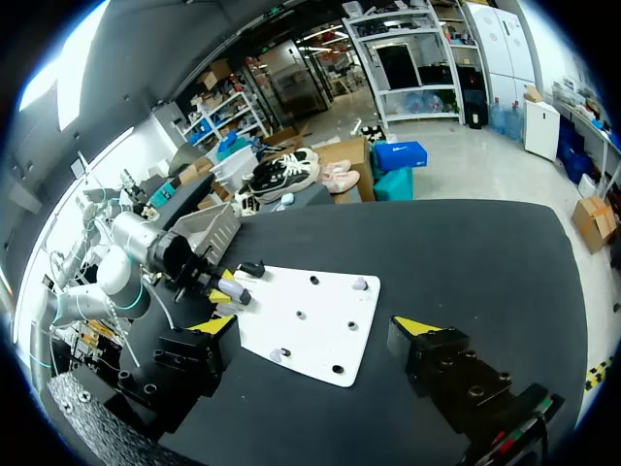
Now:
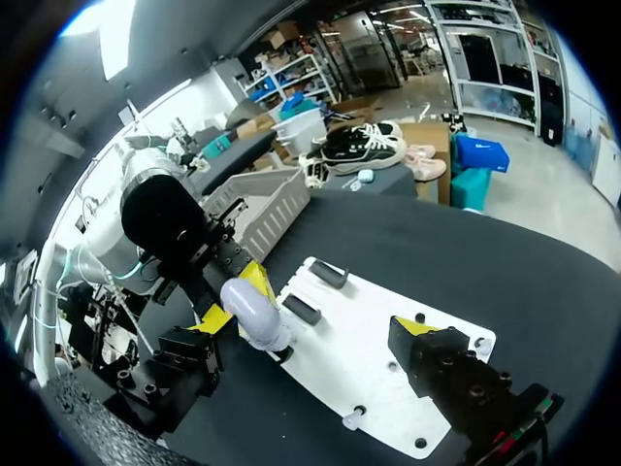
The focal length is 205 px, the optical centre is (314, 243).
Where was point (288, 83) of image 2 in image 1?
[222, 122]
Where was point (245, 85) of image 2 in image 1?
[183, 129]
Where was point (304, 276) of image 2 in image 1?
[236, 275]
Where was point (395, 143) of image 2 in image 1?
[308, 166]
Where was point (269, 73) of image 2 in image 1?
[204, 115]
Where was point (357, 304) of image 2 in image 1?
[276, 284]
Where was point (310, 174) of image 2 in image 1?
[244, 207]
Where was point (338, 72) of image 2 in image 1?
[267, 106]
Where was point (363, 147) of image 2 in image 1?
[282, 175]
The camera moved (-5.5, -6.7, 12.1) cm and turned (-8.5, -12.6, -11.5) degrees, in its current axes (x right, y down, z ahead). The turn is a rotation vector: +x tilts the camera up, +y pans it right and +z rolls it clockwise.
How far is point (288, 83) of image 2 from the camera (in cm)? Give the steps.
Match in image 1: (222, 122)
Lens distortion: too large to triangulate
Depth by eye ≈ 298.2 cm
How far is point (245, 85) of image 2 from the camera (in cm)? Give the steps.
Match in image 1: (183, 129)
Lens distortion: too large to triangulate
Depth by eye ≈ 381.0 cm
